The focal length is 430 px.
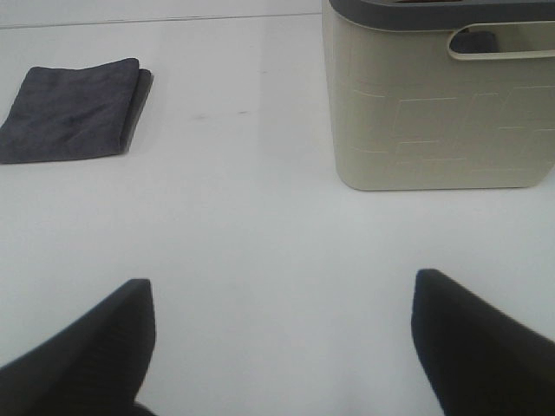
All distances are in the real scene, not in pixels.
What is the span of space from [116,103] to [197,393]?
0.35m

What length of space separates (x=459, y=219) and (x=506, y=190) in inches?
2.56

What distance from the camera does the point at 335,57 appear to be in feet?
1.16

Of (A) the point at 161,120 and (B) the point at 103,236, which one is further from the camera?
(A) the point at 161,120

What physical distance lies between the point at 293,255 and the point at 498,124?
208mm

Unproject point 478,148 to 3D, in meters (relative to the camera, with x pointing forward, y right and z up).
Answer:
(0.388, 0.178, 0.040)

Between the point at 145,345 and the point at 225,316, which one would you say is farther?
the point at 225,316

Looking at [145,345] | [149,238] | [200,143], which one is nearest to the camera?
[145,345]

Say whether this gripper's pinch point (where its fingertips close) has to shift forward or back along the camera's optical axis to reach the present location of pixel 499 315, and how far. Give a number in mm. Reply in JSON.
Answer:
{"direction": "back", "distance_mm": 28}

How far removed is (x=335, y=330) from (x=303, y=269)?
0.06 m

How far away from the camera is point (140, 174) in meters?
0.48

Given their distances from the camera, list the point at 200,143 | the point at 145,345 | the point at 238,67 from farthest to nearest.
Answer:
the point at 238,67, the point at 200,143, the point at 145,345

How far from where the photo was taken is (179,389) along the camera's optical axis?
33.6 centimetres

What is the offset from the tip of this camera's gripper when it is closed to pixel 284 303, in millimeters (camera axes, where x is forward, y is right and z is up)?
(255, 6, -65)

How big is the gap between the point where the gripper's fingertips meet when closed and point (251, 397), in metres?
0.24

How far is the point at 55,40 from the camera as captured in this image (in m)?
0.67

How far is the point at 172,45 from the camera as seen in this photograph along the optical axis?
0.64 meters

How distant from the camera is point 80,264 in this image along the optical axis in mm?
412

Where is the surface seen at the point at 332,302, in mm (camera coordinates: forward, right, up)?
(374, 47, -94)

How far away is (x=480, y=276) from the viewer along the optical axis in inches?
15.10

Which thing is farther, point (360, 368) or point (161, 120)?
point (161, 120)

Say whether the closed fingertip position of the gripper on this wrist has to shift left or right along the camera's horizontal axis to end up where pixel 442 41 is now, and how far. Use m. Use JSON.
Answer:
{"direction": "right", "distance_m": 0.112}

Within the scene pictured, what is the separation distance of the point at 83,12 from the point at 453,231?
2.174ft

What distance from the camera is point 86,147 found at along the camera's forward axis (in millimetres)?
494

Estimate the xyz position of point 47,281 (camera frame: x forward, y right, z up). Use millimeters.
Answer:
(402, -212, -81)

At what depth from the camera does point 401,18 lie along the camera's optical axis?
11.18 inches

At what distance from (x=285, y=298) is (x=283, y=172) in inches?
5.82
